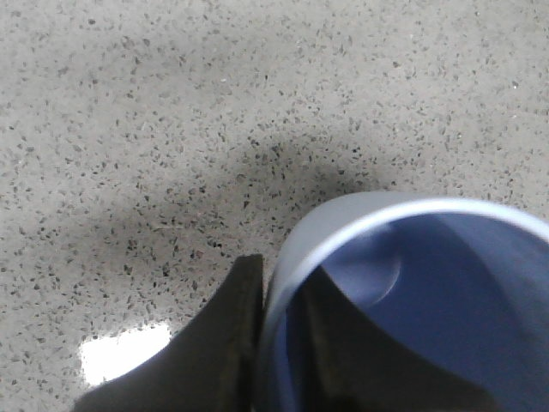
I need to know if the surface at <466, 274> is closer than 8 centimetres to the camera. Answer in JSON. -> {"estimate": false}
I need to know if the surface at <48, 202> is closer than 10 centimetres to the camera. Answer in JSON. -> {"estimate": false}
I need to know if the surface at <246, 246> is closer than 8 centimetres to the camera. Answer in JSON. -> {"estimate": false}
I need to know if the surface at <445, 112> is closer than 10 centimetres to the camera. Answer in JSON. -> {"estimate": false}
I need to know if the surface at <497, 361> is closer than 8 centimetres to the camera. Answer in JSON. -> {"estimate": false}
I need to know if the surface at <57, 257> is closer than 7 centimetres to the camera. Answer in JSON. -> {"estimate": false}
